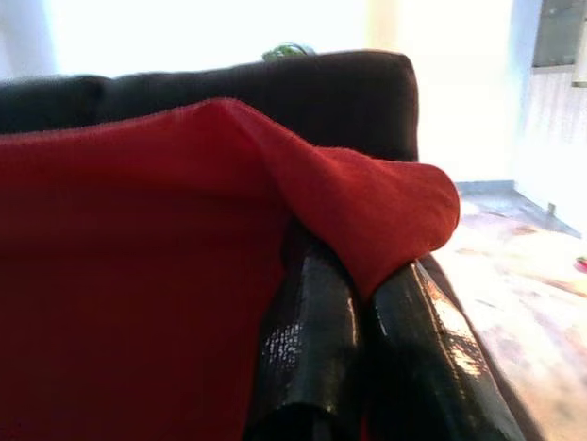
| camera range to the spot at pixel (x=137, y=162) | 8.9 centimetres |
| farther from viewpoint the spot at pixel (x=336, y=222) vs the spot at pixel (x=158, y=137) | the spot at pixel (x=158, y=137) |
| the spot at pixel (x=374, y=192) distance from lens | 7.1 centimetres |
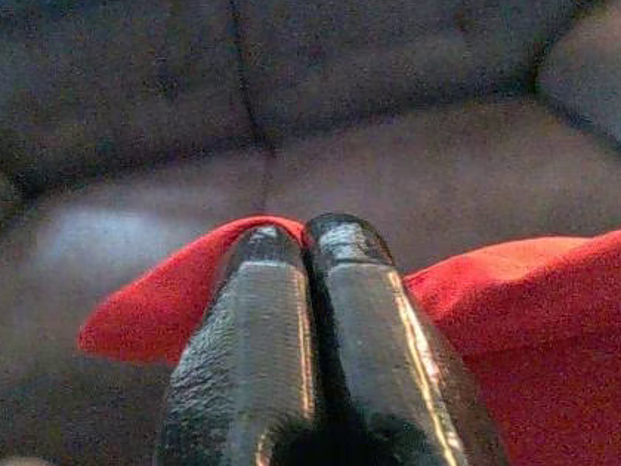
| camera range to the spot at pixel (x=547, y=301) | 9.3 centimetres |
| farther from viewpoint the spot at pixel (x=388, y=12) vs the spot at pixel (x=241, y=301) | the spot at pixel (x=388, y=12) |
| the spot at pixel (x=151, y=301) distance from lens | 10.3 centimetres |
